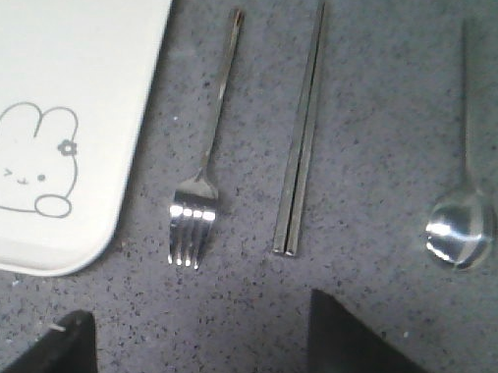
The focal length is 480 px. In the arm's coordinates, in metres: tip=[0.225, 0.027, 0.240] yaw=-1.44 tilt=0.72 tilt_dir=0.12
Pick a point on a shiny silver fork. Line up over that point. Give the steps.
Shiny silver fork: pixel (193, 206)
Going straight down, the gripper lands at: (207, 368)
Offset right in the image ≈ -0.006 m
Offset up in the image ≈ 0.087 m
Image right, in the arm's axes = (cos(yaw), sin(yaw)) = (cos(-1.44), sin(-1.44)) = (0.130, -0.991)
Image up, in the arm's axes = (-sin(yaw), cos(yaw)) = (0.991, 0.130)
Move = offset right × image right + offset up × image up = -0.006 × (0.130, -0.991) + 0.087 × (0.991, 0.130) = (0.085, 0.017) m
Target = tip + move = (0.225, 0.027) + (0.085, 0.017) = (0.310, 0.044) m
Distance to move = √(0.085² + 0.017²) = 0.087 m
Already lined up (within 0.02 m)? 0.087 ≥ 0.02, so no
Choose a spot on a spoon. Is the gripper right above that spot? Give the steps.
Spoon: pixel (462, 221)
Going straight down, the gripper lands at: (207, 368)
Offset right in the image ≈ 0.145 m
Offset up in the image ≈ 0.078 m
Image right, in the arm's axes = (cos(yaw), sin(yaw)) = (cos(-1.44), sin(-1.44)) = (0.130, -0.991)
Image up, in the arm's axes = (-sin(yaw), cos(yaw)) = (0.991, 0.130)
Move = offset right × image right + offset up × image up = 0.145 × (0.130, -0.991) + 0.078 × (0.991, 0.130) = (0.096, -0.134) m
Target = tip + move = (0.225, 0.027) + (0.096, -0.134) = (0.321, -0.107) m
Distance to move = √(0.096² + (-0.134)²) = 0.165 m
Lined up (within 0.02 m)? 0.165 ≥ 0.02, so no
